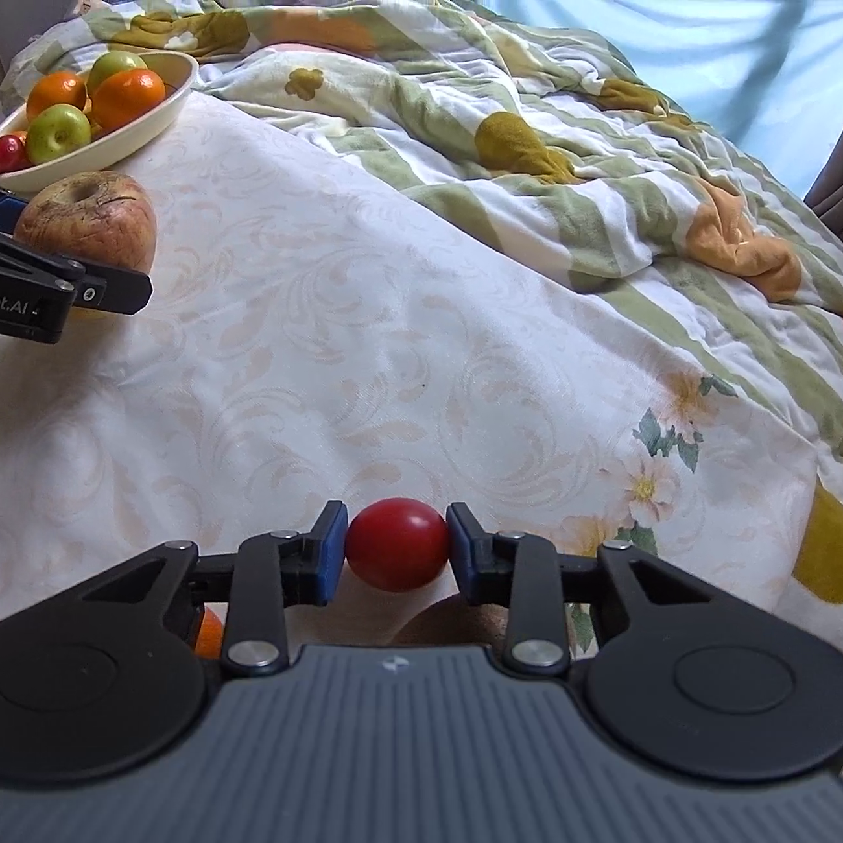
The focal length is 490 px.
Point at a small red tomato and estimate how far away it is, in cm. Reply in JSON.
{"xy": [397, 544], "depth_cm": 12.4}
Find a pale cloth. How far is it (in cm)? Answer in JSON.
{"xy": [323, 337], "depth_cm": 20.5}
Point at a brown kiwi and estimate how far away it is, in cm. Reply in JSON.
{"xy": [452, 623], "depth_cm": 11.9}
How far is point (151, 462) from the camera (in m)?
0.17
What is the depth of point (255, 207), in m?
0.24
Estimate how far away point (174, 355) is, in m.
0.20
